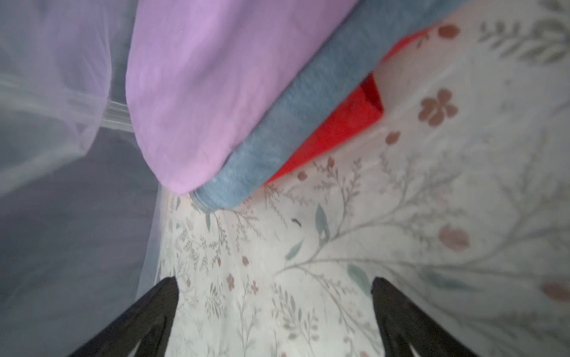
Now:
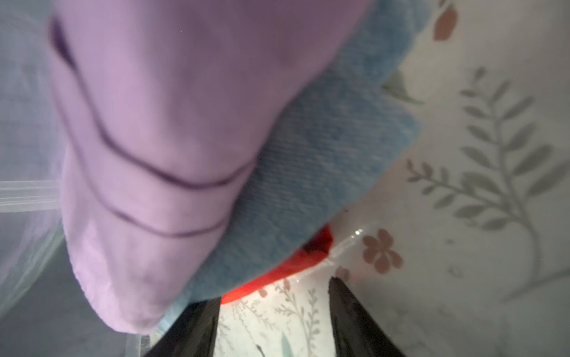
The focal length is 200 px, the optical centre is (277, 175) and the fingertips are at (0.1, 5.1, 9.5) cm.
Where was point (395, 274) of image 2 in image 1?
[448, 124]
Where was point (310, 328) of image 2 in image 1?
[350, 192]
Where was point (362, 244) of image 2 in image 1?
[419, 107]
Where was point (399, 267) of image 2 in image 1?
[452, 116]
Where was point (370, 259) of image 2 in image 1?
[425, 117]
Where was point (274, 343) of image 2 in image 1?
[307, 217]
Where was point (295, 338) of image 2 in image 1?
[331, 205]
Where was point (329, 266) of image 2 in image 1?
[381, 133]
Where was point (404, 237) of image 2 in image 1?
[463, 90]
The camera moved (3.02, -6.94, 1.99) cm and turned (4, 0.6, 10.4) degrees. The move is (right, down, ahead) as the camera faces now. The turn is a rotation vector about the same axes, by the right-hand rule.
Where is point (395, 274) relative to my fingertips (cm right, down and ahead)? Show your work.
In image 1: (448, 124)
Lens distortion: small
Without the rotation = (448, 124) rotated by (-4, -0.6, -10.4) degrees = (431, 110)
Parallax in y = 110 - 274 = -164 px
Pixels from centre = 110 - 175 = -65 px
Depth = (focal length * move down - pixels from centre * move ahead) / parallax = (200 * (-6.94) - (-65) * 1.99) / (-164) = (-1388 - (-129.35)) / (-164) = -1258.65 / (-164) = 7.7 cm
Right of the camera ~ 4.6 cm
Down from the camera ~ 3.6 cm
Offset = (right, down, depth) - fingertips = (4.6, 3.6, 7.7) - (0.1, 5.1, 9.5) = (4.5, -1.5, -1.8) cm
Between the fingers? no
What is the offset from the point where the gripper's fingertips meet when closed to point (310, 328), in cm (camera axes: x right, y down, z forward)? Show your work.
In image 1: (350, 192)
Lens distortion: small
Without the rotation = (350, 192) rotated by (-4, -0.6, -10.4) degrees = (351, 193)
Parallax in y = 193 - 328 = -135 px
Pixels from centre = 193 - 175 = 18 px
Depth = (focal length * move down - pixels from centre * move ahead) / parallax = (200 * (-6.94) - 18 * 1.99) / (-135) = (-1388 - 35.82) / (-135) = -1423.82 / (-135) = 10.5 cm
Right of the camera ~ 1.8 cm
Down from the camera ~ 7.5 cm
Offset = (right, down, depth) - fingertips = (1.8, 7.5, 10.5) - (0.1, 5.1, 9.5) = (1.7, 2.4, 1.0) cm
Between the fingers? no
